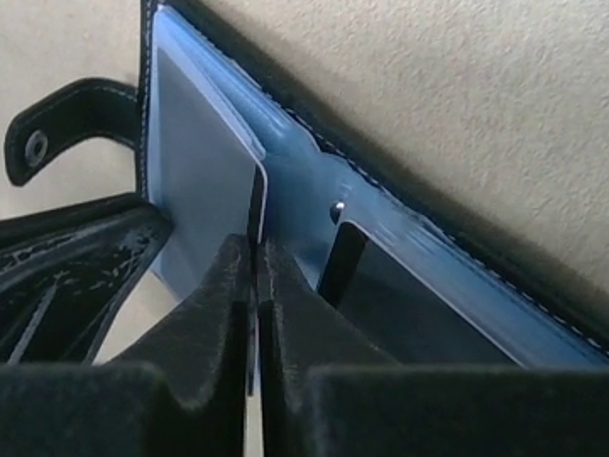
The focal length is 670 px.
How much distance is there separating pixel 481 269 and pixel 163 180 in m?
0.095

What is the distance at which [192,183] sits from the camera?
0.552ft

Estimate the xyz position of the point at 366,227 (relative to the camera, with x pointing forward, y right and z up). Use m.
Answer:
(0.132, 0.012, 0.000)

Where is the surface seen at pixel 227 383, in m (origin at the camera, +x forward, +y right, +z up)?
(0.072, -0.008, -0.016)

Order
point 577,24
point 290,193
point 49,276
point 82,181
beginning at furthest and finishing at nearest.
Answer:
point 82,181
point 49,276
point 290,193
point 577,24

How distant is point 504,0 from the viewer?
0.344 ft

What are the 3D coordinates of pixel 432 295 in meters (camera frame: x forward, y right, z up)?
(0.126, 0.023, -0.012)

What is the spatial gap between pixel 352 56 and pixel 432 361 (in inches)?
2.45

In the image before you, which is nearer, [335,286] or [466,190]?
[466,190]

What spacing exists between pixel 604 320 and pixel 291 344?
0.196ft

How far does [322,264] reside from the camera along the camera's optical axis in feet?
0.479

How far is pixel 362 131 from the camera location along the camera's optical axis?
13.7 centimetres

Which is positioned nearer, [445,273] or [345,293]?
[445,273]

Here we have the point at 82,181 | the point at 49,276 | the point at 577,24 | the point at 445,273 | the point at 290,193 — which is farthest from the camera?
the point at 82,181

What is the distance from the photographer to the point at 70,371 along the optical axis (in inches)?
1.36

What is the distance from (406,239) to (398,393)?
0.304ft

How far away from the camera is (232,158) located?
15.0 cm

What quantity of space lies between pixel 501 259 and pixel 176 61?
8.6 centimetres

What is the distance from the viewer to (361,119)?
13.6 centimetres

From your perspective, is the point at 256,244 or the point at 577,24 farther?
the point at 256,244

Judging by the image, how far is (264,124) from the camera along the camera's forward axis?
140mm

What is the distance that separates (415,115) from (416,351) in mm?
47

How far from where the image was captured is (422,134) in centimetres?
12.7
